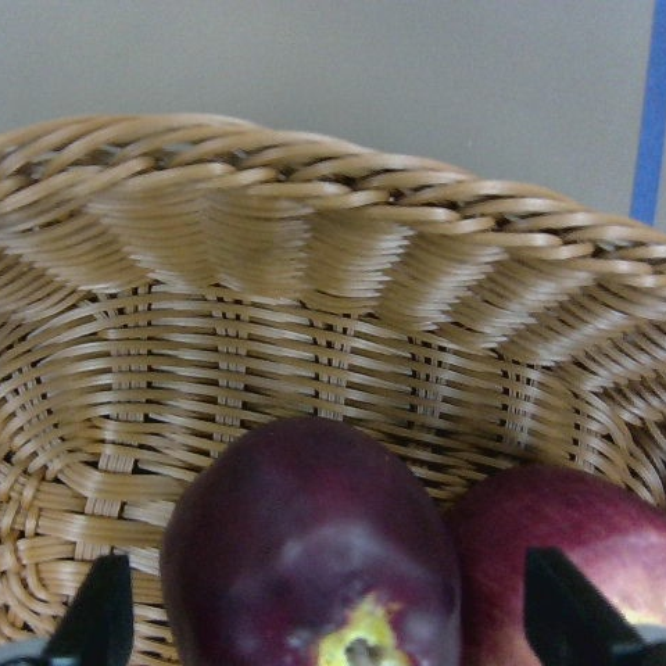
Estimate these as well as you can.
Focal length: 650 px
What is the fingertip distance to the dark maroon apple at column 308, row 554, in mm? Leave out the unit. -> 19
